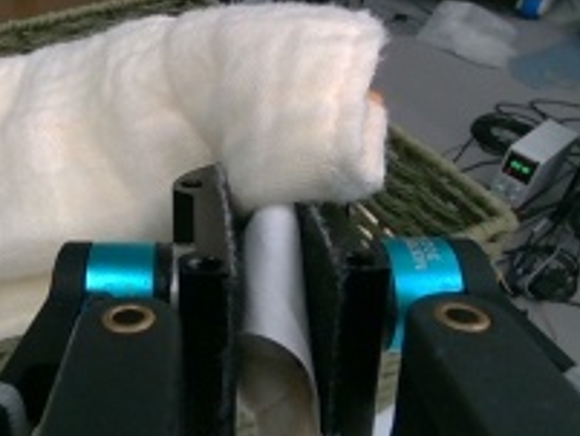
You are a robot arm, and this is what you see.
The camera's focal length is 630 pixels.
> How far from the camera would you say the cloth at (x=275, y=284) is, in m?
The camera sees the cloth at (x=275, y=284) at a depth of 0.091 metres.
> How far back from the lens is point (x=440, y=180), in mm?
Looking through the camera, point (x=440, y=180) is about 281 millimetres away.
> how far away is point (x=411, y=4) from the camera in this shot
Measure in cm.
Point (x=411, y=4) lies at roughly 252.9 centimetres from the camera.
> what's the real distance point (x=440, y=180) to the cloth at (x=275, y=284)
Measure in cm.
The vector from point (x=440, y=180) to the cloth at (x=275, y=284) has a length of 20.2 centimetres.
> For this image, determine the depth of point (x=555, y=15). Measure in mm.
In camera coordinates, point (x=555, y=15) has a depth of 2648 millimetres.
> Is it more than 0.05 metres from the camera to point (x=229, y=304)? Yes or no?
yes
